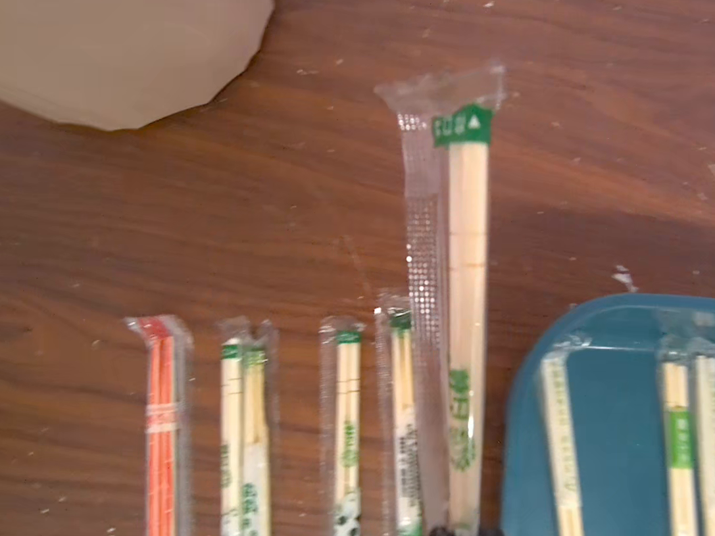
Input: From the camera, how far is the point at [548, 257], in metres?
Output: The camera sees the point at [548, 257] at a depth of 0.224 metres.
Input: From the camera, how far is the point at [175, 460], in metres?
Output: The camera sees the point at [175, 460] at a depth of 0.228 metres.
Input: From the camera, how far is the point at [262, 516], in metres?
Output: The camera sees the point at [262, 516] at a depth of 0.218 metres.
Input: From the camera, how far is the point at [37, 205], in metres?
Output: The camera sees the point at [37, 205] at a depth of 0.256 metres.
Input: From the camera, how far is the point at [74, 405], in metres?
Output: The camera sees the point at [74, 405] at a depth of 0.238 metres.
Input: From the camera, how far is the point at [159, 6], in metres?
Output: The camera sees the point at [159, 6] at a depth of 0.198 metres.
